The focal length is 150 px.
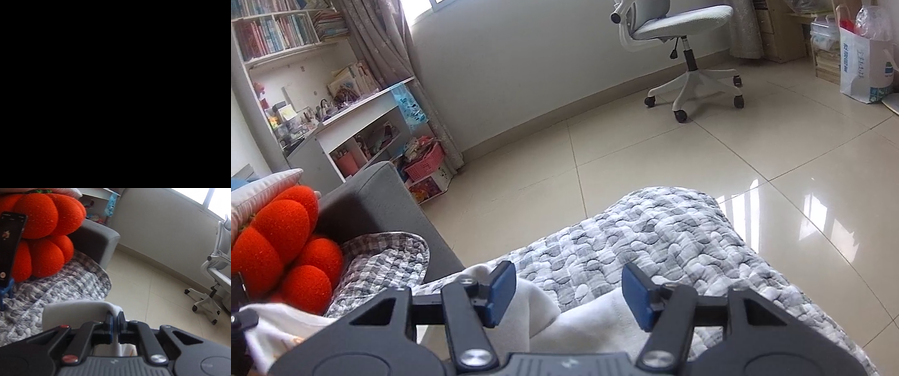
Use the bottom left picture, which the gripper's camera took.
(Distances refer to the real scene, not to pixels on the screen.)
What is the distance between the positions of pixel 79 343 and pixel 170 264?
2093mm

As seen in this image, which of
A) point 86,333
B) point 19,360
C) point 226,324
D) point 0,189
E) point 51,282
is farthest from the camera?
point 226,324

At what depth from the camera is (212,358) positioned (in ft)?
0.179

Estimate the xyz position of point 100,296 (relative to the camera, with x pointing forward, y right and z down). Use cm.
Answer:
(55.3, -5.7, 5.5)

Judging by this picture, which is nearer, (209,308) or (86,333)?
(86,333)

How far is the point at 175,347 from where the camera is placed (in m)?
0.070

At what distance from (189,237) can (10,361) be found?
6.893 ft

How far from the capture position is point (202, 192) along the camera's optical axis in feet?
4.872

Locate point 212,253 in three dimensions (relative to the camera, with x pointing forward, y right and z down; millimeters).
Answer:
(1328, 1024, -293)

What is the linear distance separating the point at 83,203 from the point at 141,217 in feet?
2.520

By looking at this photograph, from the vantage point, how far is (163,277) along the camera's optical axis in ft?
6.077

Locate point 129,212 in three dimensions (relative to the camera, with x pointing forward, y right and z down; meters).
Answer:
(1.834, 0.189, -0.916)

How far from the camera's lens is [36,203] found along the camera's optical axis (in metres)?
0.287

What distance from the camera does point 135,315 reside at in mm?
1072

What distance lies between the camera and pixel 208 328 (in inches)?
48.90

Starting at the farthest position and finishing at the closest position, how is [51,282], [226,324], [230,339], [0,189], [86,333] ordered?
[226,324], [230,339], [51,282], [0,189], [86,333]

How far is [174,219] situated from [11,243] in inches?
75.56

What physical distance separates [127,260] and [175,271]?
0.720m

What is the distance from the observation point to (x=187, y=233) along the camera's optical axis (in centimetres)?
175.7

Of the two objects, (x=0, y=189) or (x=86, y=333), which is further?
(x=0, y=189)

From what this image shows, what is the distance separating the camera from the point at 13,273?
0.998ft

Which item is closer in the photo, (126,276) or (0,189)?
(0,189)

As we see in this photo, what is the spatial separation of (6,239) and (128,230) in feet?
6.047
